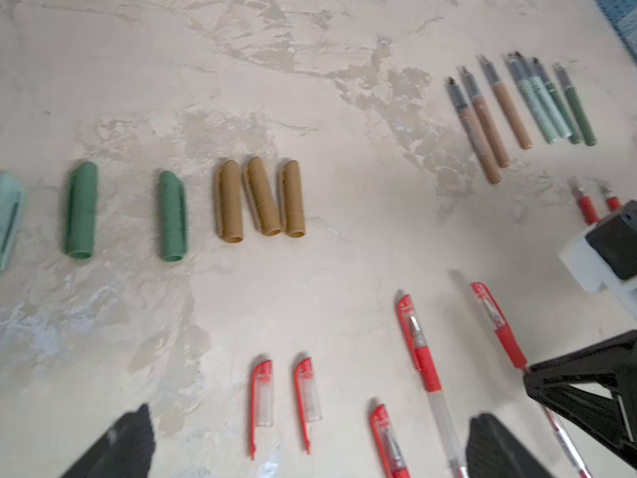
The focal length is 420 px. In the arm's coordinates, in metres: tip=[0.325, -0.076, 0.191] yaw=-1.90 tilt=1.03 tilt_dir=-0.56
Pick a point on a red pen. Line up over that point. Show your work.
Red pen: at (380, 422)
Where the gripper would land: (192, 453)
Gap right in the image ~ 0.120 m
Gap up in the image ~ 0.016 m
Image right, in the arm's axes = (cos(yaw), sin(yaw)) = (cos(-1.90), sin(-1.90)) = (-0.323, -0.946)
Image up, in the arm's axes = (-sin(yaw), cos(yaw)) = (0.946, -0.323)
Move = gap right * image right + gap up * image up = 0.120 * (-0.323, -0.946) + 0.016 * (0.946, -0.323) = (-0.024, -0.119) m
Target = tip + move = (0.325, -0.076) + (-0.024, -0.119) = (0.301, -0.195) m
Length of the move = sqrt((-0.024)**2 + (-0.119)**2) = 0.121 m
Already lined up (within 0.02 m)? 0.121 >= 0.02, so no
